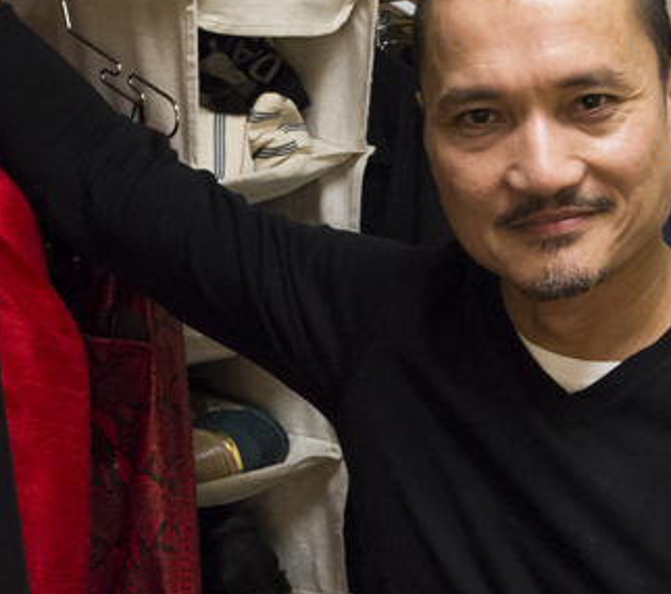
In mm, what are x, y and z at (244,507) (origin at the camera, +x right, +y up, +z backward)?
(-111, -258, -1562)

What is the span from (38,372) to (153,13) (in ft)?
1.33

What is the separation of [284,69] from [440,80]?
1.38 feet

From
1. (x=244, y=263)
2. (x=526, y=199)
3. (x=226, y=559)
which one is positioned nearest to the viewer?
(x=526, y=199)

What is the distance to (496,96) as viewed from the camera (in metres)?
1.04

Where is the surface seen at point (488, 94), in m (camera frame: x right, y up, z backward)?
(0.12, 0.16, -1.04)

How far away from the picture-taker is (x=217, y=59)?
4.74 ft

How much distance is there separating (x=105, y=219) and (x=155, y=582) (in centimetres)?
37

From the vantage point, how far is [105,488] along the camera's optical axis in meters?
1.30

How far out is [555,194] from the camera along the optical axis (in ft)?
3.39

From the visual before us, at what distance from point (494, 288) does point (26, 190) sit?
46cm

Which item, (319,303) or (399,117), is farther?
(399,117)

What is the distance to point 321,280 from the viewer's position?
126cm

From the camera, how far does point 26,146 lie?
1.21m

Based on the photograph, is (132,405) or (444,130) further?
(132,405)

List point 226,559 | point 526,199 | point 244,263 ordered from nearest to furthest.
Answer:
1. point 526,199
2. point 244,263
3. point 226,559

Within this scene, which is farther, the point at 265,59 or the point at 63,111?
the point at 265,59

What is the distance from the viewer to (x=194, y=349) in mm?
1465

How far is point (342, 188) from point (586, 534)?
0.56 m

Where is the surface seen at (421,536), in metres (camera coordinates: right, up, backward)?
(0.08, -0.21, -1.15)

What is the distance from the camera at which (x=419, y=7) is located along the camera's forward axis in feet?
3.73

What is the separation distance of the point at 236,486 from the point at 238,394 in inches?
6.6

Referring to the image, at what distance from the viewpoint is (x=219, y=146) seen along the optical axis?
4.51ft
